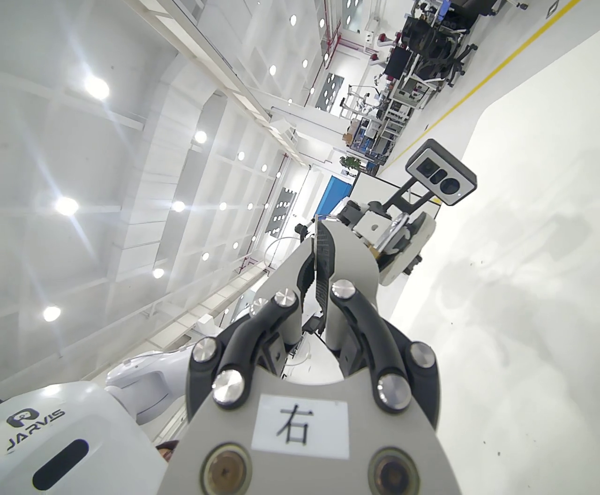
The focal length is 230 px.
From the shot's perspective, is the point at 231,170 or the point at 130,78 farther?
the point at 231,170

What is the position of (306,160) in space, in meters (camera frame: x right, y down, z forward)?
(0.017, -2.183, 6.300)

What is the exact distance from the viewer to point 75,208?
2.31 m

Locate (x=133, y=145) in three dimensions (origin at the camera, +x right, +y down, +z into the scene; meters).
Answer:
(-2.167, -1.158, 2.653)

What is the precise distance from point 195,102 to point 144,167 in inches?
46.26

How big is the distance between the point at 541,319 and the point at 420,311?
249mm

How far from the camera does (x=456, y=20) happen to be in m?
3.49

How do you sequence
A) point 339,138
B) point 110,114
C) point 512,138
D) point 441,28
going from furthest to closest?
point 339,138
point 441,28
point 110,114
point 512,138

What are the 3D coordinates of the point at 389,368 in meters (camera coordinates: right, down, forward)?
(0.024, 0.037, 0.064)

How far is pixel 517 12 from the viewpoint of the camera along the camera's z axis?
6.660 ft

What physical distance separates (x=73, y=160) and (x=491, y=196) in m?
3.32

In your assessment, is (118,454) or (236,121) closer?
(118,454)

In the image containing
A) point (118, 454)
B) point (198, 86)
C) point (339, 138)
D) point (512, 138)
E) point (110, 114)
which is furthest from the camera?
point (339, 138)

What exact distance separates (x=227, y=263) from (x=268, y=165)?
289.5 centimetres

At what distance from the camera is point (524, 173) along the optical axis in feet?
1.00

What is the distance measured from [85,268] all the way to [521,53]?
515.1 cm

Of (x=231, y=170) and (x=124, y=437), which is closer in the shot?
(x=124, y=437)

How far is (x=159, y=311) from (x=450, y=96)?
6299 millimetres

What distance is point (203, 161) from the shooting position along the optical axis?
12.627 feet

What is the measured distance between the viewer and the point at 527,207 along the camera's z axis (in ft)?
0.92

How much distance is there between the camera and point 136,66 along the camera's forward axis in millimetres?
2278

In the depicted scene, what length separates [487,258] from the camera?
0.32m

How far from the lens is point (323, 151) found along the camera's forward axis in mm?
6020
